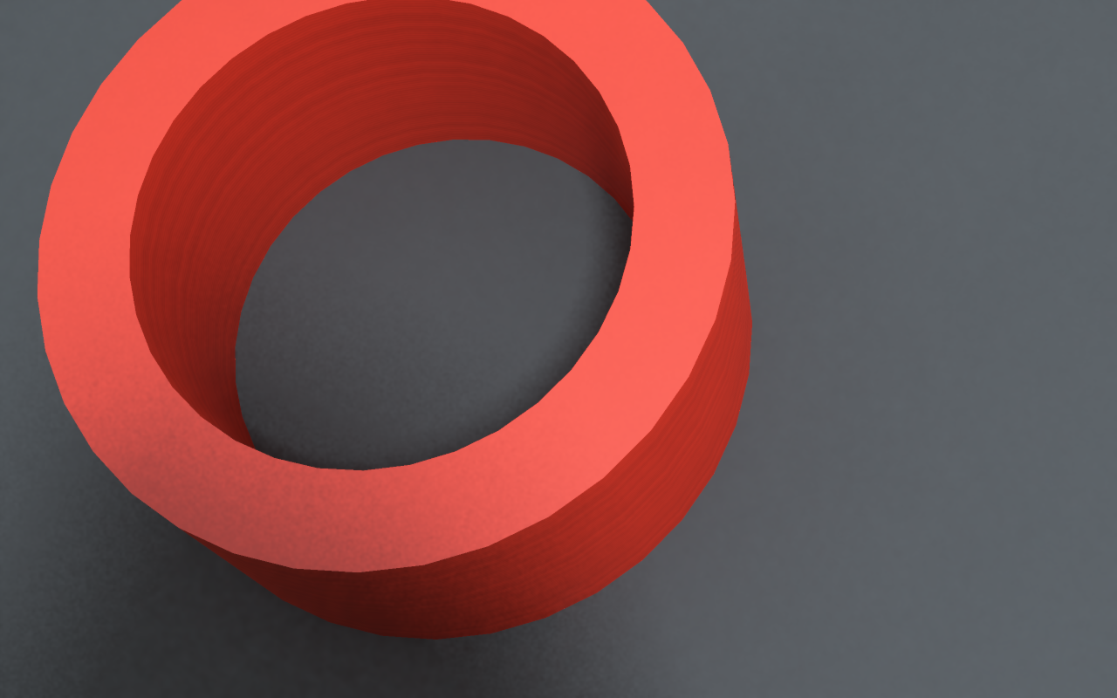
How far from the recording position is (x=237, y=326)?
0.303 metres

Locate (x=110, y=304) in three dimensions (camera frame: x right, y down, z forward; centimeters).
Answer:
(-6.6, -0.7, 25.5)

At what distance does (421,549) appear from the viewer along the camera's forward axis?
234 mm

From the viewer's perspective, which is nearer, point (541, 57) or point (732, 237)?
point (732, 237)

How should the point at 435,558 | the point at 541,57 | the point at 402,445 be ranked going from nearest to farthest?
1. the point at 435,558
2. the point at 541,57
3. the point at 402,445

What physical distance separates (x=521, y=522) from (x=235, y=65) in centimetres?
8.9

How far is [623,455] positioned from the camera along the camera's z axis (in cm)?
23.4

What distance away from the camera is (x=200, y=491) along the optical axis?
242 mm

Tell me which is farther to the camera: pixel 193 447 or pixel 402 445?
pixel 402 445

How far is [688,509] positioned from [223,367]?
3.27 inches

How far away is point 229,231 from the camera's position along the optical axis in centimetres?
29.3

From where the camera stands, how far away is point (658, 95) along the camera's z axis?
0.252m

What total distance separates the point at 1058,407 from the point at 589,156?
8.7 centimetres

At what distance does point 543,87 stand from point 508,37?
1.3 centimetres

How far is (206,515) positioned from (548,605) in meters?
0.059

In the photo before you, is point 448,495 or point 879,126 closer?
point 448,495

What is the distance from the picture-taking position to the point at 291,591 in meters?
0.259

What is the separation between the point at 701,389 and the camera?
0.247m

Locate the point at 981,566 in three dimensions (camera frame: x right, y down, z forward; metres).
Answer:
(0.066, 0.034, 0.269)

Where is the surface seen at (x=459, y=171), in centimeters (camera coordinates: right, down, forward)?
(-1.8, -3.2, 30.8)

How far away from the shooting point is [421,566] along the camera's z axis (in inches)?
9.21

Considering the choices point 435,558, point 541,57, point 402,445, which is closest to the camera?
point 435,558
